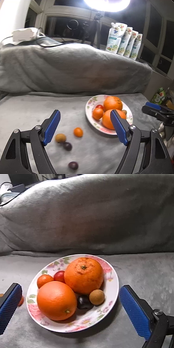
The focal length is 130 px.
depth at the spot at pixel 114,296:
19.3 cm
straight-line distance the floral plate at 112,283 to the dark plum at 83,302:
6.0 cm
the red cherry tomato at 59,276 or the brown longan at 96,297 in front:
the brown longan
